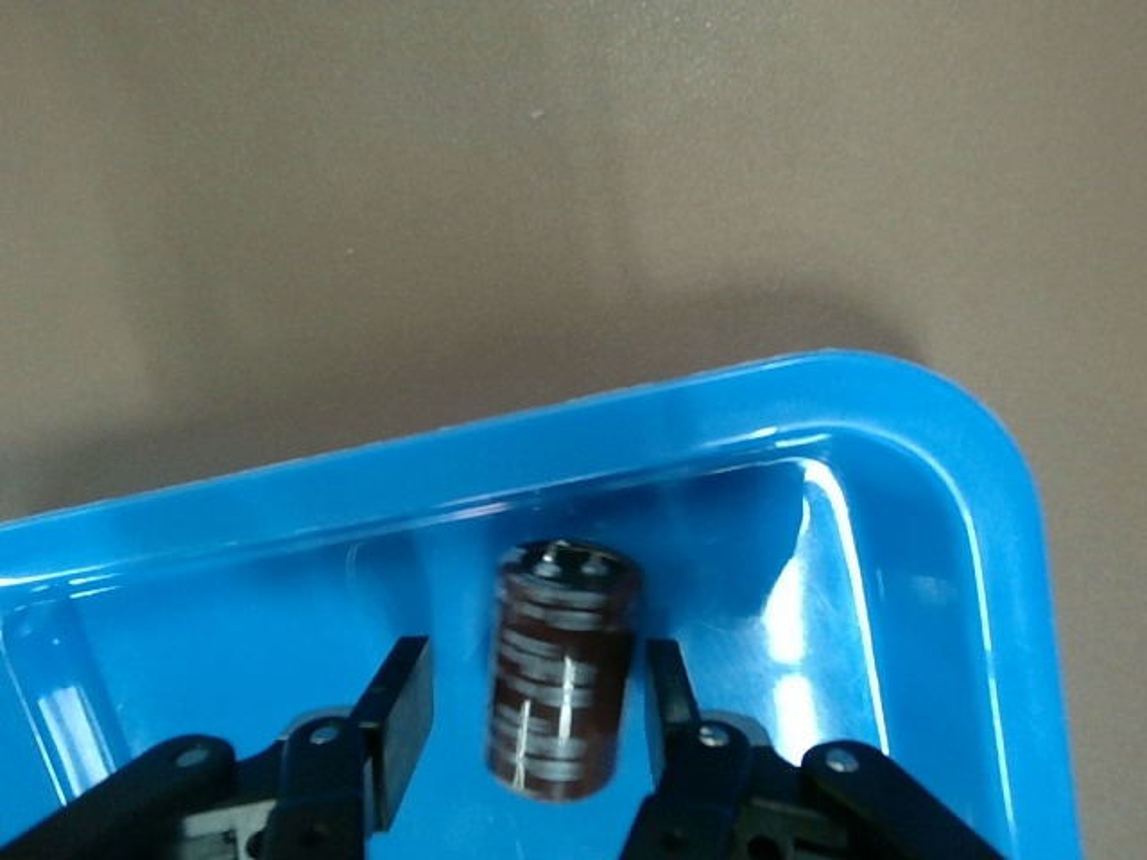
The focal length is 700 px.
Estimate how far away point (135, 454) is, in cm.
16.7
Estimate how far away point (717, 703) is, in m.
0.161
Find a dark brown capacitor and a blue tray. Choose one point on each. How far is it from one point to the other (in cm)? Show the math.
Dark brown capacitor: at (565, 672), depth ≈ 13.4 cm
Blue tray: at (932, 486), depth ≈ 12.0 cm
Difference in the image plane ≈ 7.4 cm
Depth difference = 13.4 − 12.0 = 1.4 cm
Straight-line distance = √(difference in the image plane² + depth difference²) = √(7.4² + 1.4²) = 7.5 cm
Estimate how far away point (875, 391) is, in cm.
11.4
